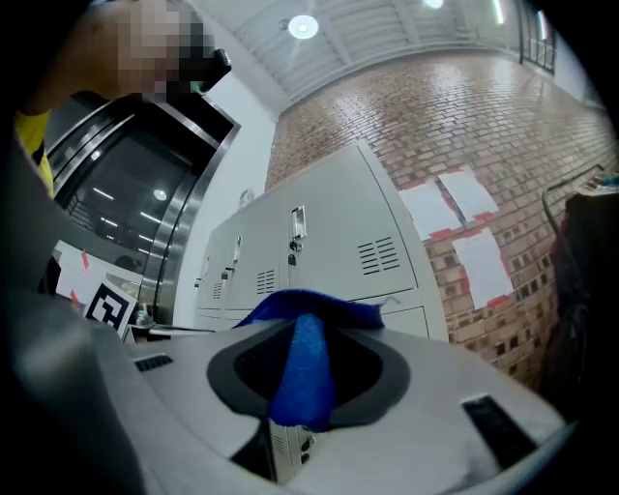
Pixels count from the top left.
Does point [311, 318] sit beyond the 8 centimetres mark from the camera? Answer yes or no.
yes
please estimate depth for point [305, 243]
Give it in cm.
35.9 centimetres
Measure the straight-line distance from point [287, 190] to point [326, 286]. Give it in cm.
35.2 centimetres
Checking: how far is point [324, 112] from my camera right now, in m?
1.517 metres
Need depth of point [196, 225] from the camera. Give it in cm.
73.9 centimetres
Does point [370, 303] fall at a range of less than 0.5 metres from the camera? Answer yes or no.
yes
